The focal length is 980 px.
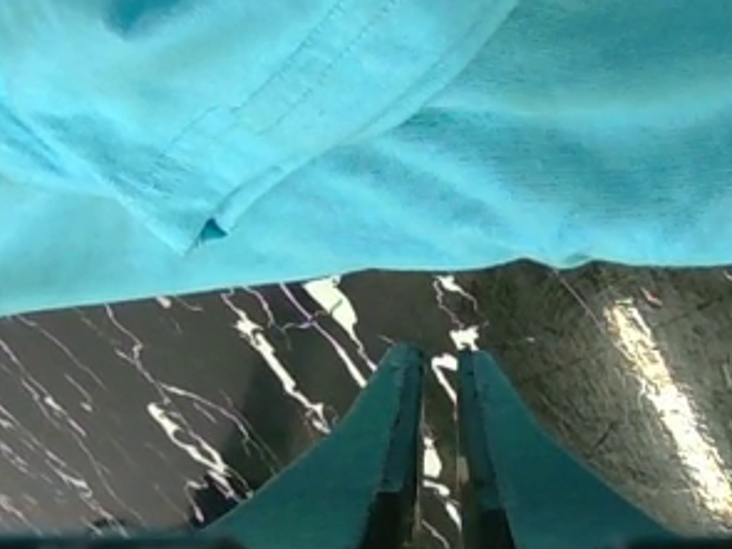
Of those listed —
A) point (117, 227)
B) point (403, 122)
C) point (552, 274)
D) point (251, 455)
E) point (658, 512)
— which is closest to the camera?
point (658, 512)

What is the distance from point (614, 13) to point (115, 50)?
90 mm

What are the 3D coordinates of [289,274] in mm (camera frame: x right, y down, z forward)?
(-20, 0, 257)

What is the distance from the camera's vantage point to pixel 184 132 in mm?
218

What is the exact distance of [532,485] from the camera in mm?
94

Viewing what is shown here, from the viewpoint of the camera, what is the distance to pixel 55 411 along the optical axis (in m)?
0.470

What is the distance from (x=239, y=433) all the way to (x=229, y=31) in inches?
9.23

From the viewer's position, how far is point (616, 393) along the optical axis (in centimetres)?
23.5

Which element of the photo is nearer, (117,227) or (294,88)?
(294,88)

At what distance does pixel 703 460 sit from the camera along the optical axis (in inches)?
9.26

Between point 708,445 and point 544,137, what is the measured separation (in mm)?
103

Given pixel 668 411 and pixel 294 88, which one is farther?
pixel 668 411

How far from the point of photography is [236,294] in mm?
300

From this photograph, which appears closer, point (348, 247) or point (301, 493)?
point (301, 493)

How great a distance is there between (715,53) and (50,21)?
4.84 inches

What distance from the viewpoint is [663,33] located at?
14.3cm

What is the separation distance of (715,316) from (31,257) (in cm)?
23.3

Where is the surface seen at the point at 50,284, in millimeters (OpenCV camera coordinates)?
(-107, 3, 343)

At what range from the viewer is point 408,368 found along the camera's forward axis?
0.450 ft

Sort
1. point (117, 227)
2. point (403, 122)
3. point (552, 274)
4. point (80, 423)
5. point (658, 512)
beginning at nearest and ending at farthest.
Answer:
1. point (658, 512)
2. point (403, 122)
3. point (552, 274)
4. point (117, 227)
5. point (80, 423)

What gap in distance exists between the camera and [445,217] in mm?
199

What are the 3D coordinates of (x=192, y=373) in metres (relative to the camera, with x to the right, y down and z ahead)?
(-0.062, 0.036, 0.358)

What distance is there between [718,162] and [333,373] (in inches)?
6.71
